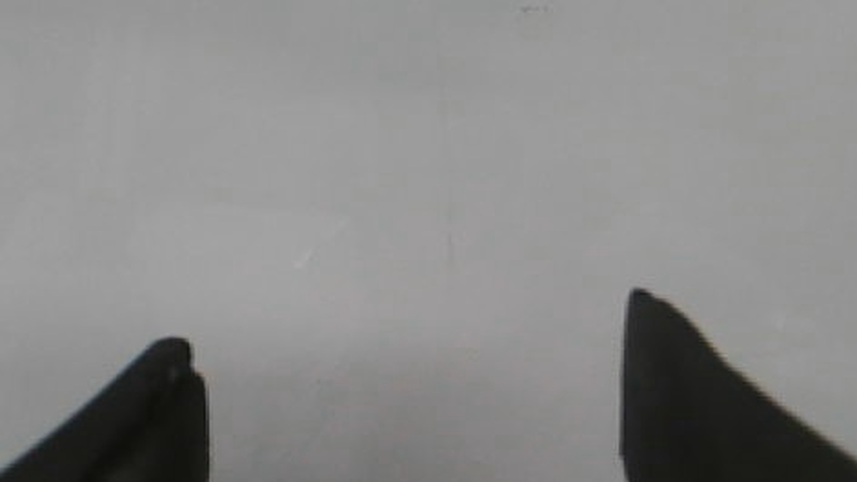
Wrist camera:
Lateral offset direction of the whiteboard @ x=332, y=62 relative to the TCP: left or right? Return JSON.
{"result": "left"}
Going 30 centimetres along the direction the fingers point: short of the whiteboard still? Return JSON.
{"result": false}
